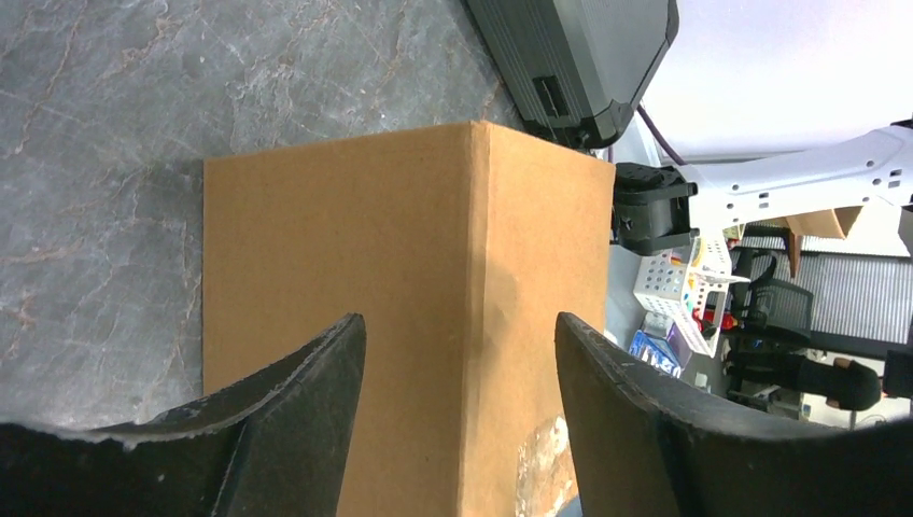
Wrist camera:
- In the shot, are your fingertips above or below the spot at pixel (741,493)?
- Above.
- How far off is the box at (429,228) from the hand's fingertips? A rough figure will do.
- Roughly 3 cm.
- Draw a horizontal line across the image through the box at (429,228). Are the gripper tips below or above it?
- Below.
